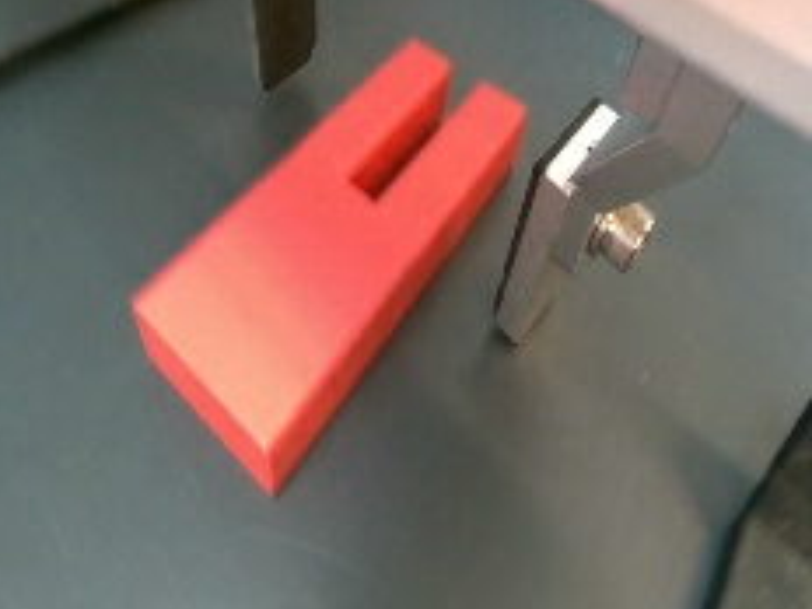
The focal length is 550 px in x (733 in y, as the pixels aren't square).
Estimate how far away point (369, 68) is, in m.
0.183
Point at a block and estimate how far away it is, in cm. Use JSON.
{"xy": [267, 320], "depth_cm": 11.2}
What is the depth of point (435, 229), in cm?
12.7
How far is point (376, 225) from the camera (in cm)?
12.6
